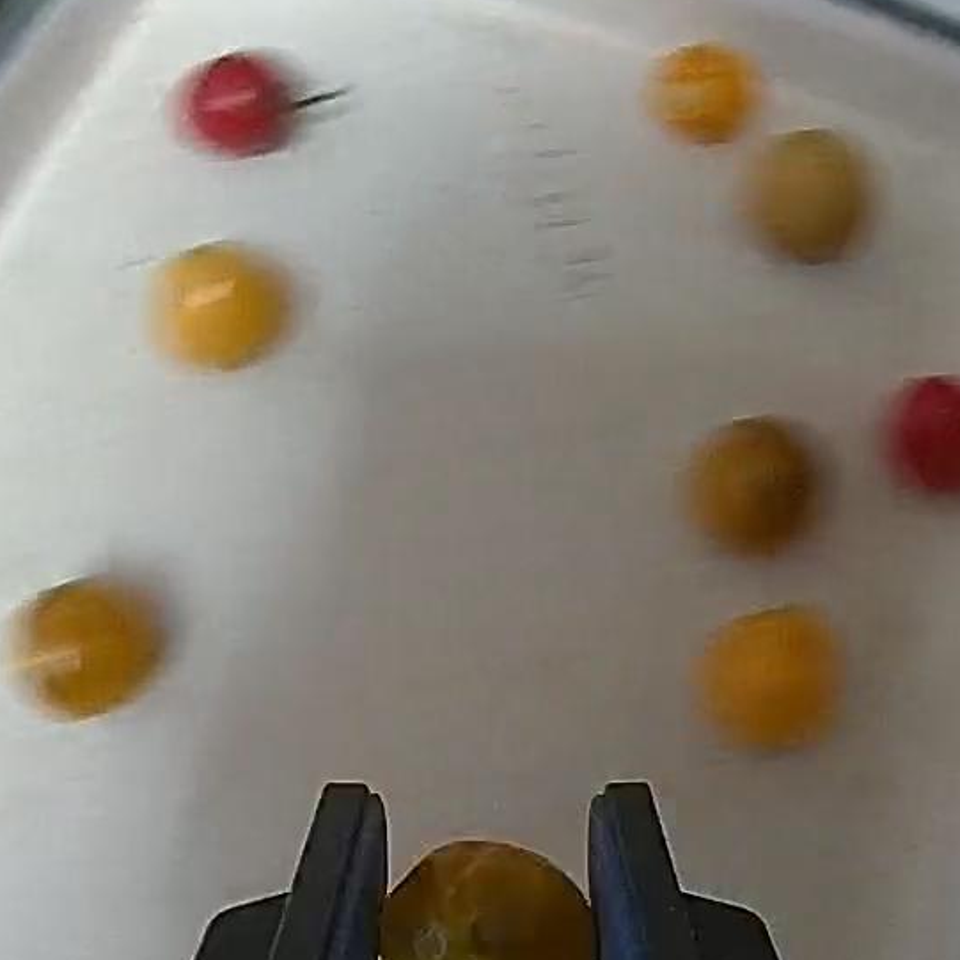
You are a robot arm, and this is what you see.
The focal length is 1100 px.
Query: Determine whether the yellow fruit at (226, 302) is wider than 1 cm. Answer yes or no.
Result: yes
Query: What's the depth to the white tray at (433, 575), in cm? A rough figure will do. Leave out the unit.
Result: 18
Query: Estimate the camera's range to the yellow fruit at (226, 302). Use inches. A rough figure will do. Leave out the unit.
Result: 7
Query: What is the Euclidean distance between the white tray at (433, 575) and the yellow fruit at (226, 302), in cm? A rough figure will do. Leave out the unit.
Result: 6
